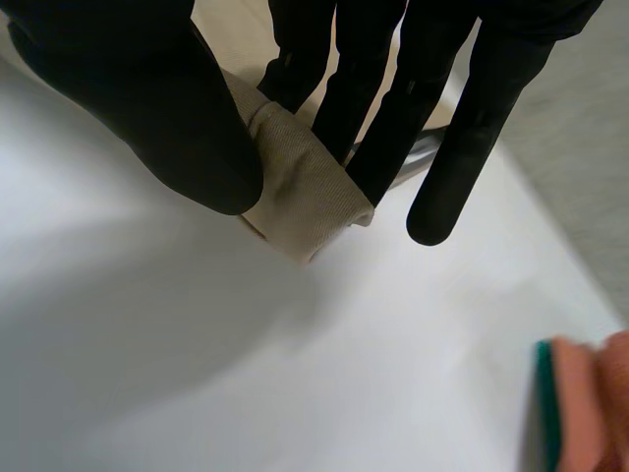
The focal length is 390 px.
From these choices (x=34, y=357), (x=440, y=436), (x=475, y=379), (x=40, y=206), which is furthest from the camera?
(x=475, y=379)

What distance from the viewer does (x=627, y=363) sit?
11.14 inches

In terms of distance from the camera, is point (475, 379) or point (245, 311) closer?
point (245, 311)

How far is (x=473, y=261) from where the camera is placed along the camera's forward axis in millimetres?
343

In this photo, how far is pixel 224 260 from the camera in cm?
18.5

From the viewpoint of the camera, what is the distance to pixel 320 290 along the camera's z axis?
213mm

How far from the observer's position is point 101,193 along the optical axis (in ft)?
0.533

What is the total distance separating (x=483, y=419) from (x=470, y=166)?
197 mm

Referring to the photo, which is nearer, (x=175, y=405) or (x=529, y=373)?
(x=175, y=405)

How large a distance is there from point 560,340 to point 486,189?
20.0 cm

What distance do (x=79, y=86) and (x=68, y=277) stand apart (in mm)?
98

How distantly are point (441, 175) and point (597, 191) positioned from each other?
0.543 meters

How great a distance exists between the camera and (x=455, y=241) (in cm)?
34.0

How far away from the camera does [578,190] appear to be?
54.7 cm

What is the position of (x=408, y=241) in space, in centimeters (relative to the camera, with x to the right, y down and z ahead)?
(7.3, 0.6, 29.1)

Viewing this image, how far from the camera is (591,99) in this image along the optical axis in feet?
1.693

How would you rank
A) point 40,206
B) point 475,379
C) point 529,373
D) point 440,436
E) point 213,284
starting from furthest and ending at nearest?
point 529,373 > point 475,379 > point 440,436 > point 213,284 > point 40,206

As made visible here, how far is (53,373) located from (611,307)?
67.1cm

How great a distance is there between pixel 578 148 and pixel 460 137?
536 mm

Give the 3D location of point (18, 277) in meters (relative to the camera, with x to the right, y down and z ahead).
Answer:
(-0.100, 0.015, 0.130)

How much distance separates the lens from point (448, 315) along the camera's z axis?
10.97 inches

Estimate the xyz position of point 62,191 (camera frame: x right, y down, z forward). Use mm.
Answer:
(-99, -17, 153)

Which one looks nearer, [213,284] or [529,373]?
[213,284]
